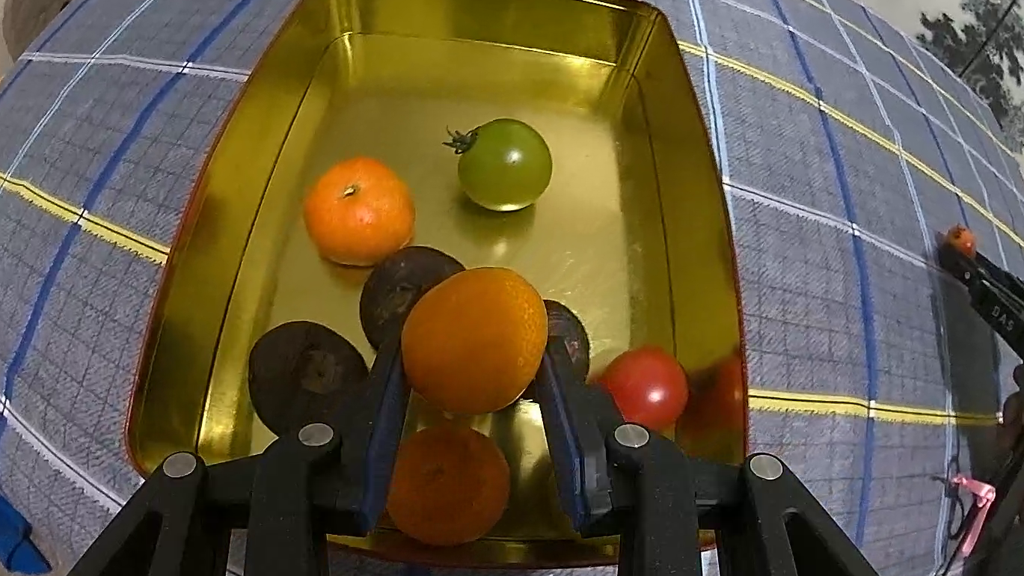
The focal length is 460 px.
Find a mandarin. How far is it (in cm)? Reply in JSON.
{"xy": [359, 212], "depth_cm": 15.2}
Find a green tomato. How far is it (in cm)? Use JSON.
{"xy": [505, 164], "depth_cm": 16.7}
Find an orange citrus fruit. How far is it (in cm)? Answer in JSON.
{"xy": [473, 339], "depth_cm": 9.8}
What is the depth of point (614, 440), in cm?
7.3
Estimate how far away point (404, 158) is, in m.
0.201
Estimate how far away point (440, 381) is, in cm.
9.9
